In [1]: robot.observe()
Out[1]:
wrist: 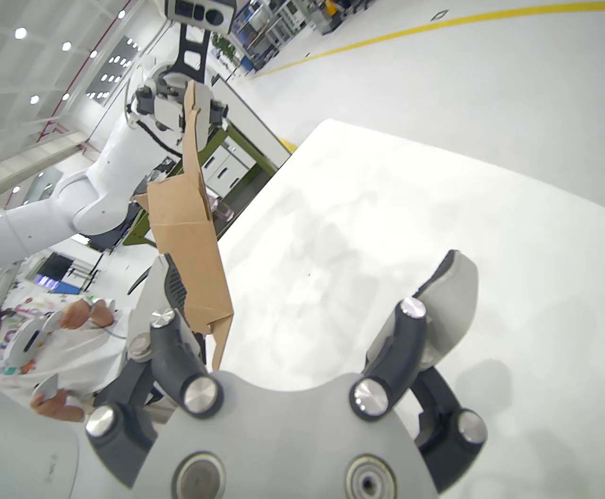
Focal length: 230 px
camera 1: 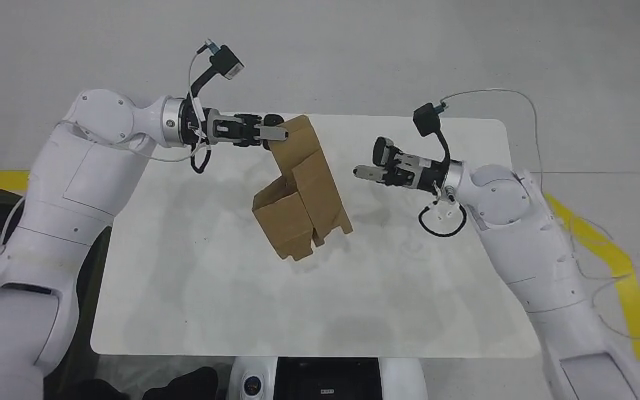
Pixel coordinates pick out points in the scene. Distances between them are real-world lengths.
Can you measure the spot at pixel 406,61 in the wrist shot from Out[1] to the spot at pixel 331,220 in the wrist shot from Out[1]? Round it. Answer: 195 cm
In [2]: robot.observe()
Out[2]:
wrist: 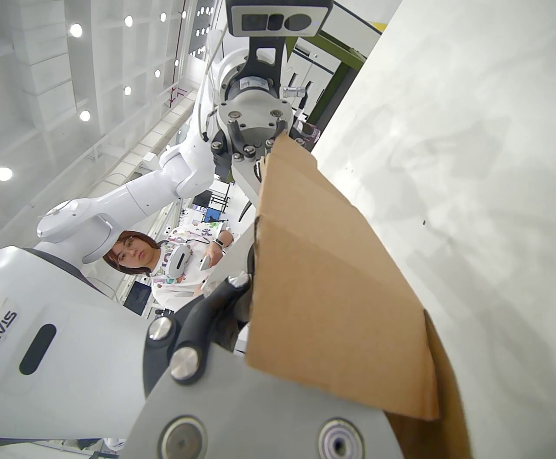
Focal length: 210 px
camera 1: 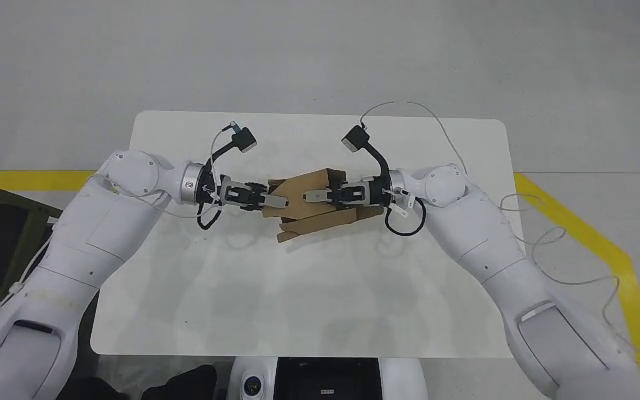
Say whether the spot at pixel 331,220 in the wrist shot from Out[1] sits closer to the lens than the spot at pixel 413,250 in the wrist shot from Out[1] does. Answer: no
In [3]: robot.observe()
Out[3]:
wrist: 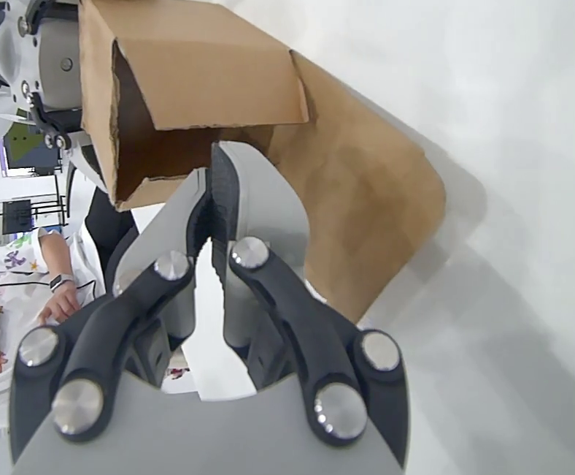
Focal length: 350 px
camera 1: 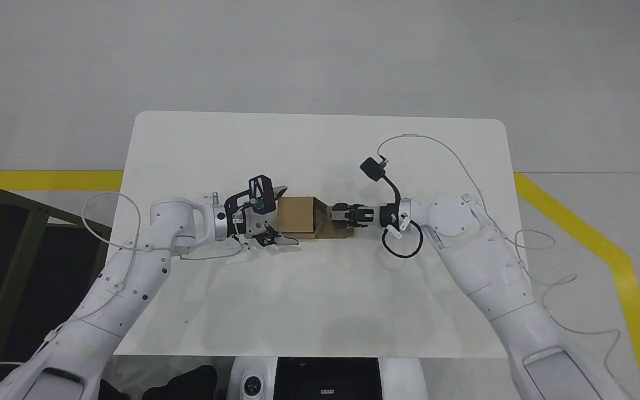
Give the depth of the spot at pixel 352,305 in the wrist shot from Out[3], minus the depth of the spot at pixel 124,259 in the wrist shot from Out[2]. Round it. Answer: -72 cm
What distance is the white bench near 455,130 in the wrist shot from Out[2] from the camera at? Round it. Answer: 20 cm
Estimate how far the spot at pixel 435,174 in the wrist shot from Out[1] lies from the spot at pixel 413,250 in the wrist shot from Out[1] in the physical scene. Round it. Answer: 12 cm
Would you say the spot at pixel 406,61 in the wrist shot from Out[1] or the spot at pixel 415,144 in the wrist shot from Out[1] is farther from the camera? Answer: the spot at pixel 406,61 in the wrist shot from Out[1]
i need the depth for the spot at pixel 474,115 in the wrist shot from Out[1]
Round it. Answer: 104 cm
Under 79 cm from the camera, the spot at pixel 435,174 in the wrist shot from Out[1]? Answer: yes
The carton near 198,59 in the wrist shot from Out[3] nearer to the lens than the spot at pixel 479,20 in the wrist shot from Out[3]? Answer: no
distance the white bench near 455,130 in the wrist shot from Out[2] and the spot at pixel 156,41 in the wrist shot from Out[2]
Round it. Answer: 672 cm
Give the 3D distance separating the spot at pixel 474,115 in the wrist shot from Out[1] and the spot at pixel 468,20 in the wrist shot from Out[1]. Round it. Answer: 101 cm
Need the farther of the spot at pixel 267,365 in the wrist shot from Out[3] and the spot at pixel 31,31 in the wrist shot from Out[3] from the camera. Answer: the spot at pixel 31,31 in the wrist shot from Out[3]
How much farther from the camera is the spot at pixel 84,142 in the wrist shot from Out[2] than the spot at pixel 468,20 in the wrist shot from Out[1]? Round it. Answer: 270 cm
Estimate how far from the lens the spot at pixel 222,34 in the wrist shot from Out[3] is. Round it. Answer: 13 cm
